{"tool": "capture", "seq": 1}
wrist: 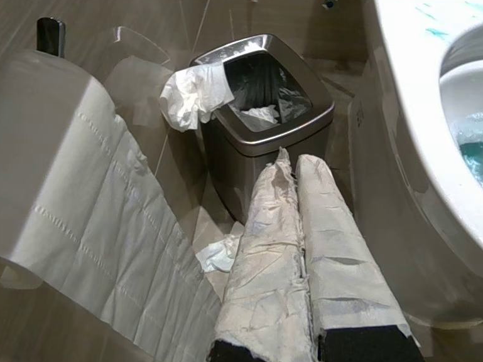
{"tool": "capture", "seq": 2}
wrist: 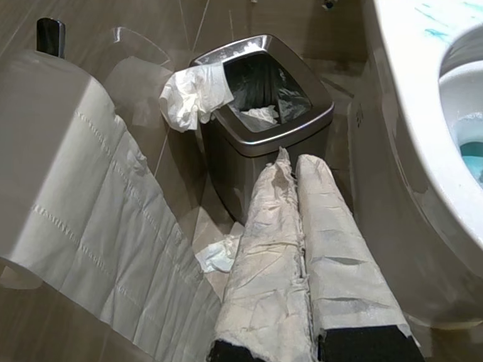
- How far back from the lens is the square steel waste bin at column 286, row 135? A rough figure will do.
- ~61 cm.
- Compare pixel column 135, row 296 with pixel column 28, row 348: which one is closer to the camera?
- Pixel column 135, row 296.
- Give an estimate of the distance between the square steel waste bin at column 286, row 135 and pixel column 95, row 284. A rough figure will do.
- ~42 cm.
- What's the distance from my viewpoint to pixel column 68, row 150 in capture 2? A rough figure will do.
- ~20 cm.
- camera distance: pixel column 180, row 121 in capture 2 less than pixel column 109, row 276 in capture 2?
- Nope.
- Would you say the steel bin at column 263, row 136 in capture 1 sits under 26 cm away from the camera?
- Nope.
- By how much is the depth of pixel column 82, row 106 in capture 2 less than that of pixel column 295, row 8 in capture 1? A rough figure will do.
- 81 cm.
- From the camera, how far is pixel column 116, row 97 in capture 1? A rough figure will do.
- ~46 cm.
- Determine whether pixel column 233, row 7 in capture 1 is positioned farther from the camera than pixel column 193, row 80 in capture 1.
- Yep.
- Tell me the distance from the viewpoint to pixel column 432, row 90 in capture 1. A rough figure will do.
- ~47 cm.
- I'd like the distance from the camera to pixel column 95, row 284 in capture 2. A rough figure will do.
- ~23 cm.
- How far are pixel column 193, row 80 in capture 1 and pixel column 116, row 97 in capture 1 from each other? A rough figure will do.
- ~21 cm.
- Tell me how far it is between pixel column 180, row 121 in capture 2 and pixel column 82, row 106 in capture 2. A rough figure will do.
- ~41 cm.
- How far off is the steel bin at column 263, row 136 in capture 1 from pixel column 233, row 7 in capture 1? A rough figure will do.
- ~57 cm.
